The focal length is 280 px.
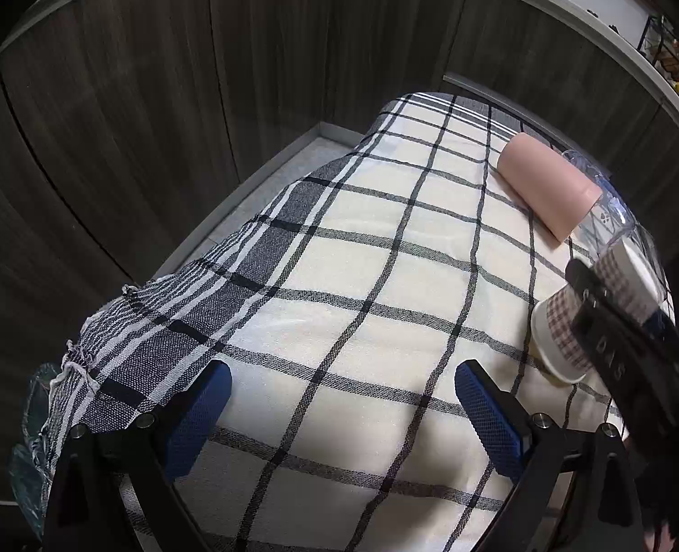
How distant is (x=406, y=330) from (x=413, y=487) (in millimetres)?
93

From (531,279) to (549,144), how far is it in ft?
1.12

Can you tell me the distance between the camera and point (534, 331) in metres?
0.16

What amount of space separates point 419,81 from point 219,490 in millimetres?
919

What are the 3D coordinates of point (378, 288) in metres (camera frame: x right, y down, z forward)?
(0.025, 0.008, 0.173)

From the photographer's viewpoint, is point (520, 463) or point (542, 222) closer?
point (520, 463)

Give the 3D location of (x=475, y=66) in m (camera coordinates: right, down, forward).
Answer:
(0.360, -0.567, 0.522)

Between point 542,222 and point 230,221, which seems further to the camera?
point 230,221

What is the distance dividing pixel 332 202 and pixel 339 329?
9.9 cm

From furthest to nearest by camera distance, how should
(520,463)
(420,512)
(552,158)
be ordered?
(552,158), (420,512), (520,463)

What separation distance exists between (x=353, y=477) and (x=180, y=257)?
69.8cm

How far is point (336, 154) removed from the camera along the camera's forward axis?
95.3 centimetres

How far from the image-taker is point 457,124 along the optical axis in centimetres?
30.3

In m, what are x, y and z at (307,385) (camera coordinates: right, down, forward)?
(-0.017, 0.058, 0.139)

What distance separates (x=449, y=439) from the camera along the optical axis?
0.13 m

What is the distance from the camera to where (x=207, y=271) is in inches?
6.28

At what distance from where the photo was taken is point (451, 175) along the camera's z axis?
0.786ft

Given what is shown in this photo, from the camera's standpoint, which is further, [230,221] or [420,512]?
[230,221]

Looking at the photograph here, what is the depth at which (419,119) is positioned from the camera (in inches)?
11.59

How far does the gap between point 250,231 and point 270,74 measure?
0.64 m

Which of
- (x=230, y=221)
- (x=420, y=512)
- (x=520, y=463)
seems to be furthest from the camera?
(x=230, y=221)

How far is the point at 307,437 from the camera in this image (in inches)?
4.82

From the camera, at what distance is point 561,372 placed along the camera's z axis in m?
0.14
